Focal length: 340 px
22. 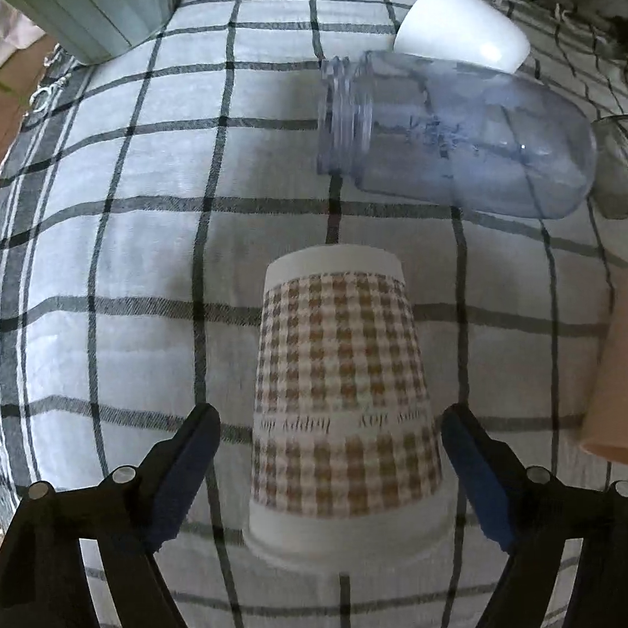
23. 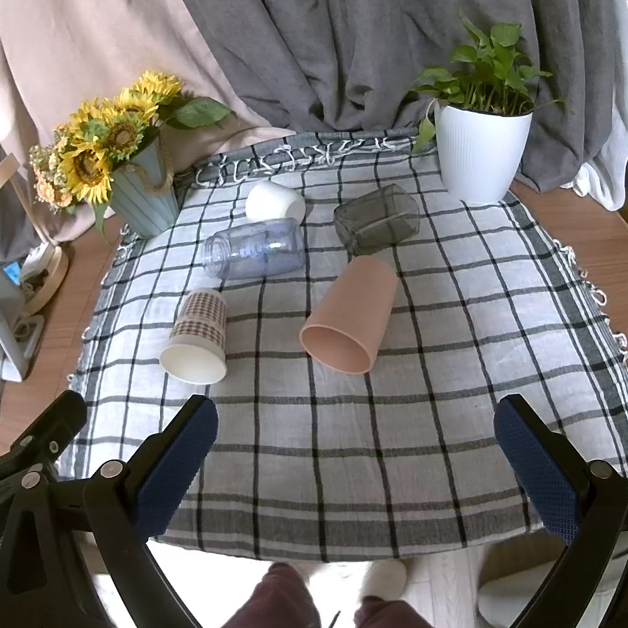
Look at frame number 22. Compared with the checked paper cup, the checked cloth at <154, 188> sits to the left in the photo.
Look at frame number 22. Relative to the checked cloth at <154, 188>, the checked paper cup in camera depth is closer.
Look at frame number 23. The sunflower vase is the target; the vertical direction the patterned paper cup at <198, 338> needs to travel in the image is up.
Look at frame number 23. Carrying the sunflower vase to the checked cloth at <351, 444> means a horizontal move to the right in the frame.
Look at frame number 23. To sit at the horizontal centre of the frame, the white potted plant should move left.
